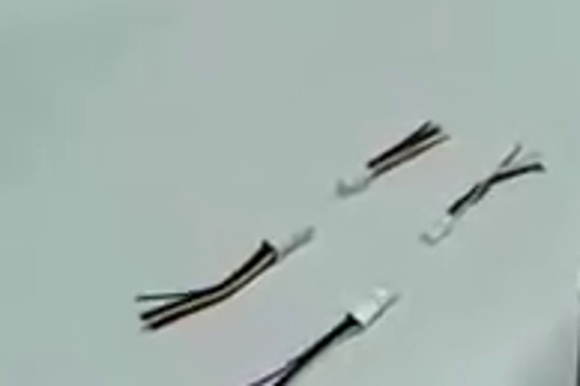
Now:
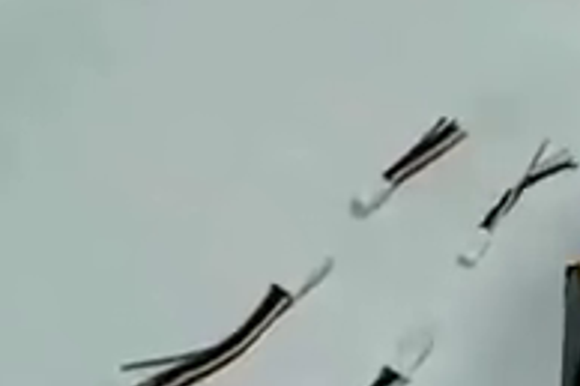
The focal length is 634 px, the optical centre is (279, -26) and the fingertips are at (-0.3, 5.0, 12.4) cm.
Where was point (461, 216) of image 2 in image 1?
[431, 203]
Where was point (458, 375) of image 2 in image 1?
[416, 326]
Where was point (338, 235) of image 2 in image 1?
[321, 209]
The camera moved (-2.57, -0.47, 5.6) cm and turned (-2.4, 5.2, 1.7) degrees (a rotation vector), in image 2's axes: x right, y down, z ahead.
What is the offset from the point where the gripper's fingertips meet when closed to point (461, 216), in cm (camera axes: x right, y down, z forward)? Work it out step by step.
Same point in image 1: (431, 203)
Lens distortion: large, but it mostly cancels out here
Without the rotation = (431, 203) rotated by (2.4, -5.2, -1.7) degrees = (376, 166)
Disparity in x = 376 - 461 = -85 px
Pixels from centre = 376 - 279 = 97 px
Depth = (focal length * move right - pixels from centre * move ahead) / disparity = (634 * (-2.57) - 97 * 5.6) / (-85) = (-1629.38 - 543.2) / (-85) = -2172.58 / (-85) = 25.6 cm
Right of the camera: about 8.0 cm
Down from the camera: about 10.6 cm
Offset = (right, down, depth) - fingertips = (8.0, 10.6, 25.6) - (-0.3, 5.0, 12.4) = (8.3, 5.6, 13.2) cm
Is that point where the fingertips would close? no
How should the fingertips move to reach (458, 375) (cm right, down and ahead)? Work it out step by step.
Same point in image 1: (416, 326)
Lens distortion: too large to triangulate
Depth: about 18.3 cm
Right of the camera: about 6.3 cm
Down from the camera: about 14.0 cm
Offset = (right, down, depth) - fingertips = (6.3, 14.0, 18.3) - (-0.3, 5.0, 12.4) = (6.6, 9.0, 5.9) cm
Is that point where the fingertips would close? no
